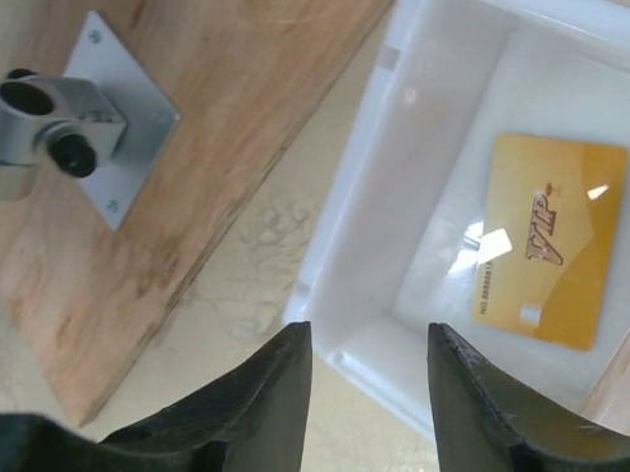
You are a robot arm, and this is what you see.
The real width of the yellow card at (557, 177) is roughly 2 in.
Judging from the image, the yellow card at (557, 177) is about 3 in long.
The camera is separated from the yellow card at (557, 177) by 9 in.
